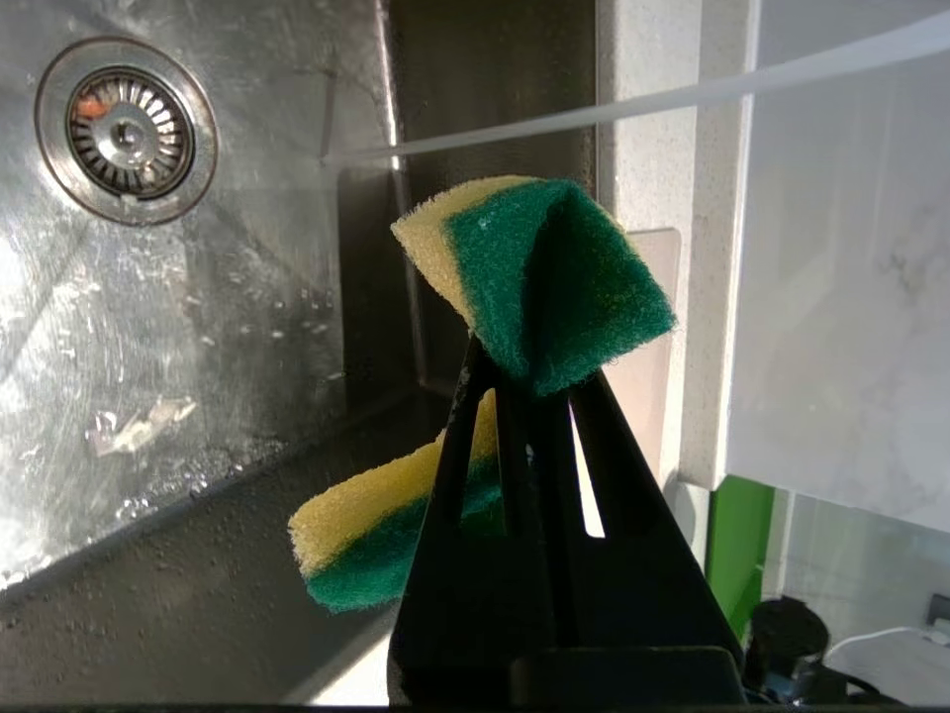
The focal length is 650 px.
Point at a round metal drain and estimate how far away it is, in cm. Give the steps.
Location: (127, 137)
Opposite edges: (126, 41), (126, 223)
Span in pixels = 223 − 41 = 182 px
Physical span ≈ 11.6 cm
Depth = focal length × physical span / span in pixels = 650 × 11.6 / 182 = 41.4 cm
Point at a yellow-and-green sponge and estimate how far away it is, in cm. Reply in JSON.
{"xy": [558, 303], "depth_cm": 10.8}
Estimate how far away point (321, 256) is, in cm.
56.0
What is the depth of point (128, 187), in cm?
43.2
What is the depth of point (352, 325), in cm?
59.6
